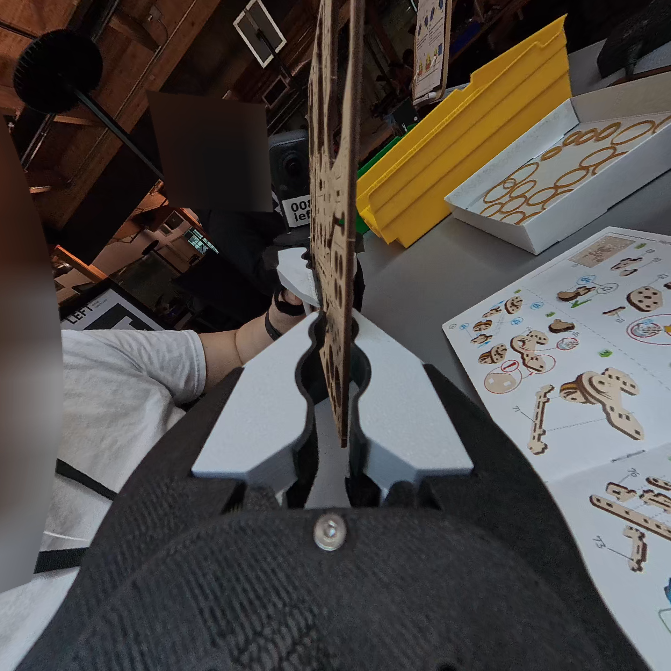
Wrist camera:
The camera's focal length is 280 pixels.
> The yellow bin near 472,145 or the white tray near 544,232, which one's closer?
the white tray
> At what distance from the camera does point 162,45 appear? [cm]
360.9 cm
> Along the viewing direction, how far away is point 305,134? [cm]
24.0 cm
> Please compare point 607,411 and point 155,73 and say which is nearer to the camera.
point 607,411
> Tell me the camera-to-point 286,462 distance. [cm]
6.9 cm
